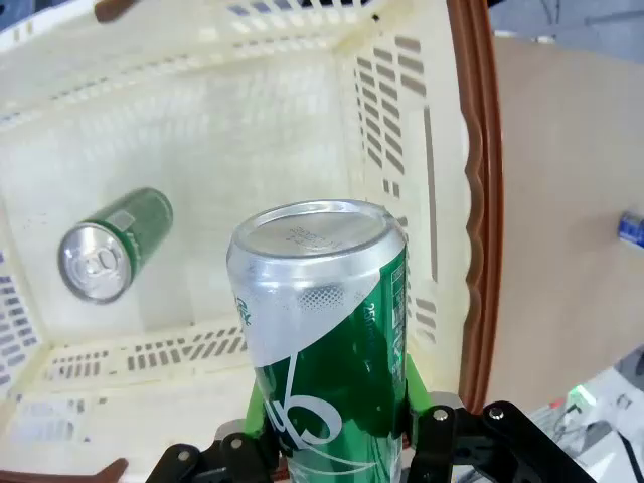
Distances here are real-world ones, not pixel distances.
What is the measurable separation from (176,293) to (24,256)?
17.2cm

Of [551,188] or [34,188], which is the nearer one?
[34,188]

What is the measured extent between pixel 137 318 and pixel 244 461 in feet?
0.98

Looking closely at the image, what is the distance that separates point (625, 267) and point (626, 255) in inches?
1.14

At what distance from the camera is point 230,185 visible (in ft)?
1.05

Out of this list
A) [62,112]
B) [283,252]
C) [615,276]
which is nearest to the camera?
[283,252]

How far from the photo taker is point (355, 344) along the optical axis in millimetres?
86

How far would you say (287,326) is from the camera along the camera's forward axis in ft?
0.28

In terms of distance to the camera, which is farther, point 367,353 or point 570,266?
point 570,266

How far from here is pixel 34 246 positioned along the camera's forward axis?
289 millimetres

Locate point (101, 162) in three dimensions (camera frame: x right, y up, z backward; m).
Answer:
(-0.193, 0.079, -0.285)

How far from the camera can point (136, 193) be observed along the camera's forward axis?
0.909 feet

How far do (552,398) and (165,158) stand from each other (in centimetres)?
80.6

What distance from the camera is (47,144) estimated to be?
26.4 centimetres

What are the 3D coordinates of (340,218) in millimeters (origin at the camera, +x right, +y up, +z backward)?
(7, 9, -101)

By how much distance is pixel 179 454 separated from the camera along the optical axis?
0.09 metres

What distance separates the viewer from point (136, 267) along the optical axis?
20.3 centimetres

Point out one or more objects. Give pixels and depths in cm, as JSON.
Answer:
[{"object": "held green can", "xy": [324, 322], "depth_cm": 8.3}]
